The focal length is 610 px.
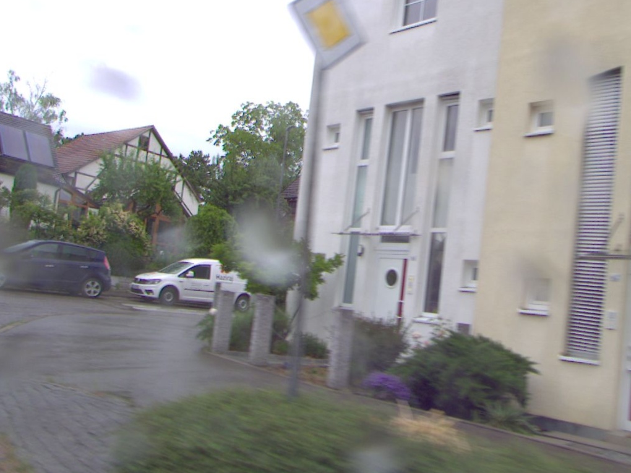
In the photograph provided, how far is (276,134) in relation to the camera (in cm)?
5361

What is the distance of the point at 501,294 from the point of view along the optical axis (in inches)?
359

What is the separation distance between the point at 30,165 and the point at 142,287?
15.5 m

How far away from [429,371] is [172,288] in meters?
16.3

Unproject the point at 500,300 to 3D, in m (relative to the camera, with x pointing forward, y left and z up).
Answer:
(9.11, -2.85, -0.94)

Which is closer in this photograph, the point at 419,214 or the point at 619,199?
the point at 619,199

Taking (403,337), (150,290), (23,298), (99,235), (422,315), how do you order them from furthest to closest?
(99,235) > (150,290) > (23,298) > (422,315) > (403,337)

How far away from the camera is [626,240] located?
25.6 ft

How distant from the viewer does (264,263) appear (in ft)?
40.6

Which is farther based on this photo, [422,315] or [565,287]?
[422,315]

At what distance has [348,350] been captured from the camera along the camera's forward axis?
24.6 ft

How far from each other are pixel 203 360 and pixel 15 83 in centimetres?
6987

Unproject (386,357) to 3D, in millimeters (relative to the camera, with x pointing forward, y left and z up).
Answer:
(8865, -1052, -1707)

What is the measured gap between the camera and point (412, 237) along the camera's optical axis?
1130 centimetres

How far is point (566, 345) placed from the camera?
829cm

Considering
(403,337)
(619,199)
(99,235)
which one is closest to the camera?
(619,199)

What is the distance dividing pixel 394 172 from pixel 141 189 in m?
20.0

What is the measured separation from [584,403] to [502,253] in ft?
8.09

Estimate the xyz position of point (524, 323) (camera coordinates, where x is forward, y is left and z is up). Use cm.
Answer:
(875, -312, -124)

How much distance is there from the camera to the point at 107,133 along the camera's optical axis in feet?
151

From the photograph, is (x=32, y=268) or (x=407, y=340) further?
(x=32, y=268)

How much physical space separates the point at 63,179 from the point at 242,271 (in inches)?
1036

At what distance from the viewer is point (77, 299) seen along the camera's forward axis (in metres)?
19.4
